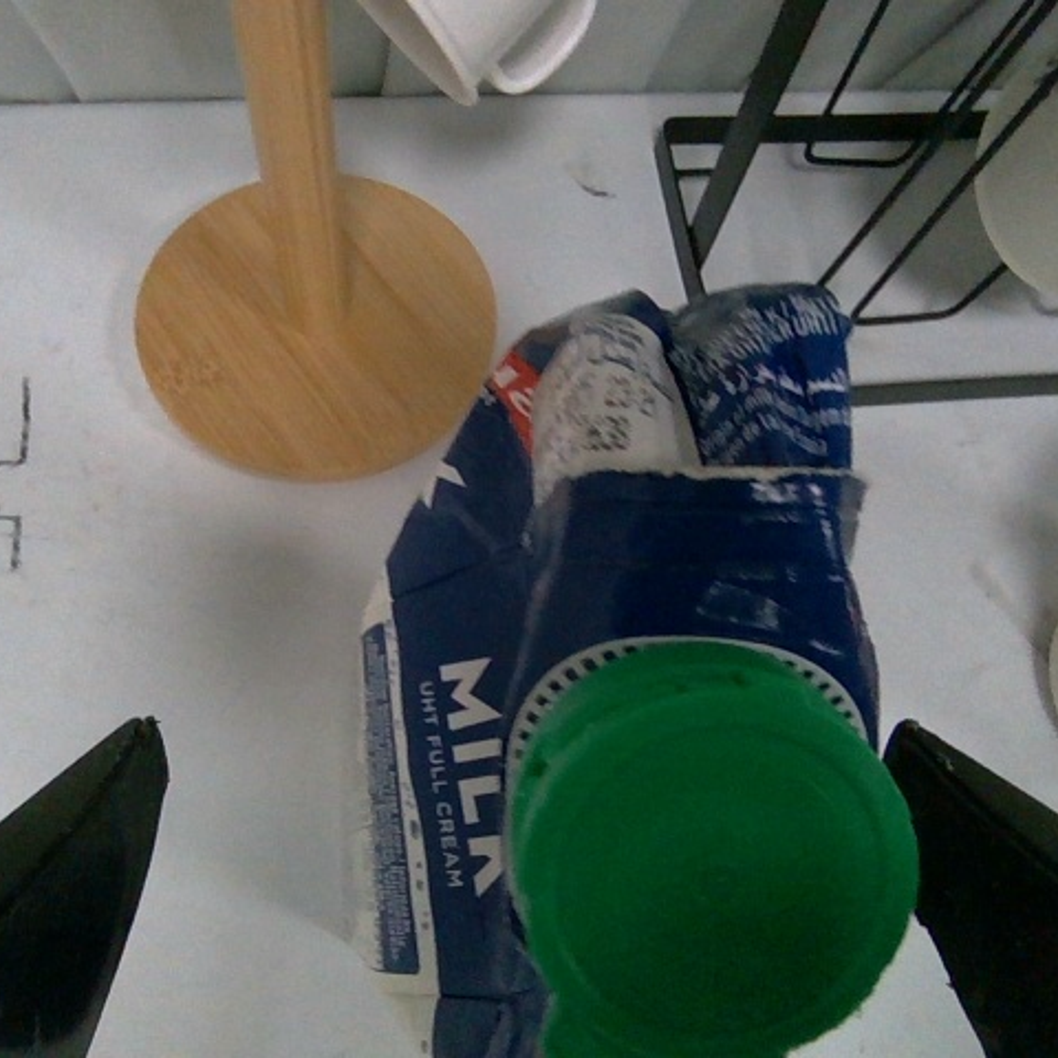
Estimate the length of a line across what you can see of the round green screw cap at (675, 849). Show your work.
Actual size ~ 3.0 cm
Edges: (510, 849), (915, 849)
Size in the image = 915 - 510 = 405 px
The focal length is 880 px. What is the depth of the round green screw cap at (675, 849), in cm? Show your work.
Distance = focal length * actual size / size in the image = 880 * 3.0 / 405 = 6.5 cm
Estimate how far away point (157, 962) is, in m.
0.24
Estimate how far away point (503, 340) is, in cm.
32.1
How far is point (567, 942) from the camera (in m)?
0.07
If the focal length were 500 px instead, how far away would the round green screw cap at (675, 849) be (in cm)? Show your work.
Distance = focal length * actual size / size in the image = 500 * 3.0 / 405 = 3.7 cm
